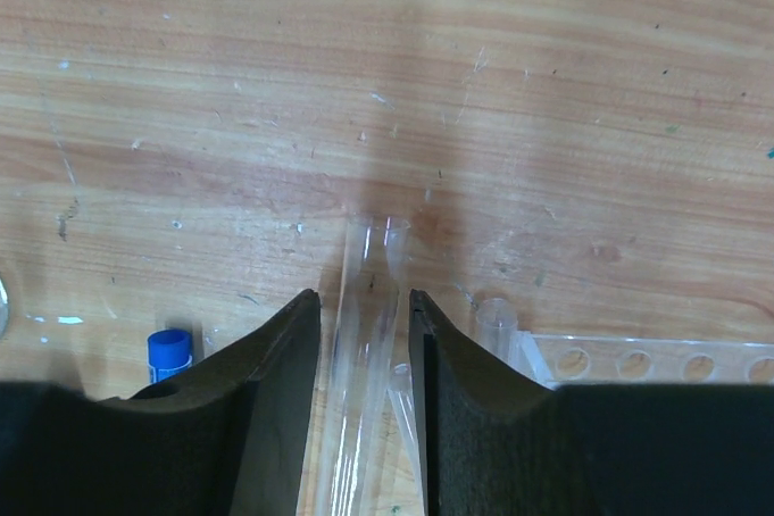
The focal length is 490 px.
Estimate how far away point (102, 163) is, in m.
0.15
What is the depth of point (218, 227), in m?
0.15
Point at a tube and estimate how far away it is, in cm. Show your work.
Pixel: (372, 276)
Edge pixels: (331, 362), (390, 370)
Size in pixels = √((390 - 331)² + (370 - 362)²) = 60 px
Actual size ≈ 2.0 cm
Depth = focal length · actual size / size in pixels = 490 · 2.0 / 60 = 16.3 cm
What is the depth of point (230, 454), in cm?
6.3
